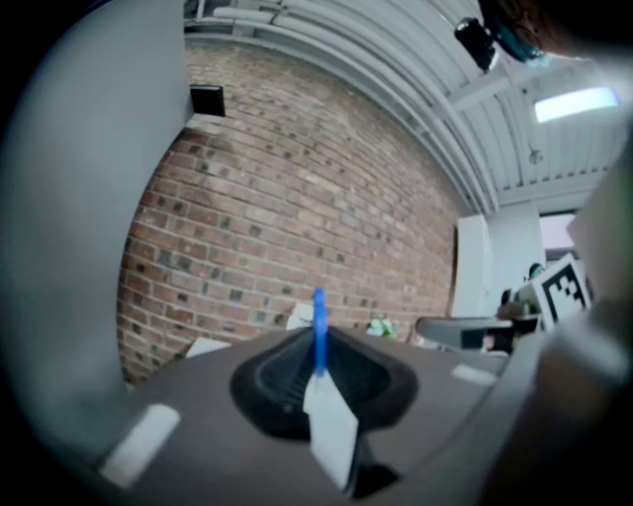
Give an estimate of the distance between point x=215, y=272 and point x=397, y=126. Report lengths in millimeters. 1574 mm.
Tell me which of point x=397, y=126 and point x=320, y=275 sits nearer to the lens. Point x=320, y=275.
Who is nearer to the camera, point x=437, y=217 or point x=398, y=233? Point x=398, y=233.
